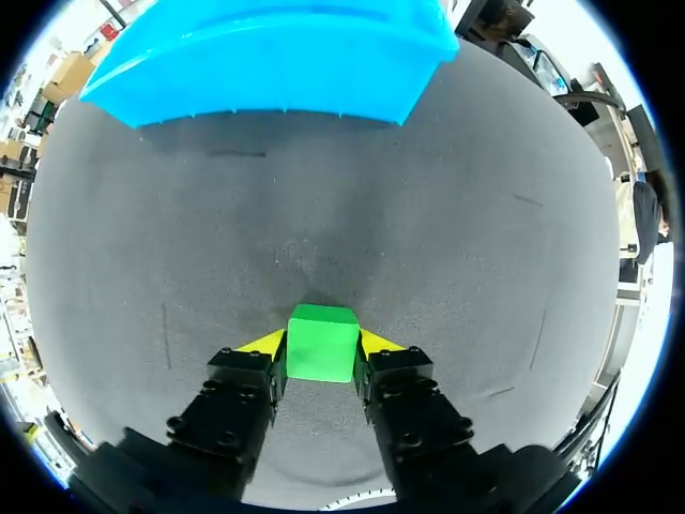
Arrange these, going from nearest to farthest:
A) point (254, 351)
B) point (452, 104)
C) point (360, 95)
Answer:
point (254, 351) → point (360, 95) → point (452, 104)

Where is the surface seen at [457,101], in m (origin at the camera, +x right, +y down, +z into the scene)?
(0.093, -0.109, 0.119)

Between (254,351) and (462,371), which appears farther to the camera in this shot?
(462,371)

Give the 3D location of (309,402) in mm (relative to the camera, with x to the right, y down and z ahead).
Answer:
(-12, 92, 114)

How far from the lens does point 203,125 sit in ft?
0.383

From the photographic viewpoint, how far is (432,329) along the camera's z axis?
116 millimetres

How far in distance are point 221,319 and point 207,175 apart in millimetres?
86

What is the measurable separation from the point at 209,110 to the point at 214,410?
16.1cm

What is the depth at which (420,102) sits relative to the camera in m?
0.118

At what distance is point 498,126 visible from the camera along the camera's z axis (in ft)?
0.391

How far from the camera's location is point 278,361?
81 millimetres

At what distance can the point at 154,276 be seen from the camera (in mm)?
115

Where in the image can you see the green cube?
(321, 344)

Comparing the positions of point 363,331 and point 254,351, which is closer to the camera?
point 254,351

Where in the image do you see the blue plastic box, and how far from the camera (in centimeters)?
[268,63], 7.5 centimeters

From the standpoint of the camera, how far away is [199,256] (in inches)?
4.55

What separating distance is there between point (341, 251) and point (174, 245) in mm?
101

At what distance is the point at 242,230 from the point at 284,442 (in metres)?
0.146

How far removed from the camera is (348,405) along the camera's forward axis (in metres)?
0.114
